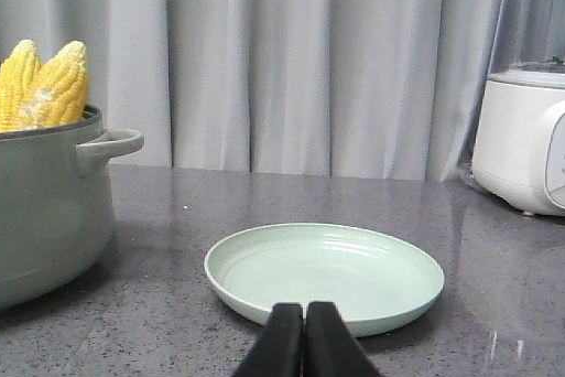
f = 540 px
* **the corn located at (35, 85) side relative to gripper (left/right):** Left.
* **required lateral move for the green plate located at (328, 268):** Right.
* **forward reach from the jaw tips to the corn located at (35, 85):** 35 cm.
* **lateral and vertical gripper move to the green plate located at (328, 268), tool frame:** Right: 2 cm, then down: 16 cm.
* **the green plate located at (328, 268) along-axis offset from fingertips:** 34 cm.
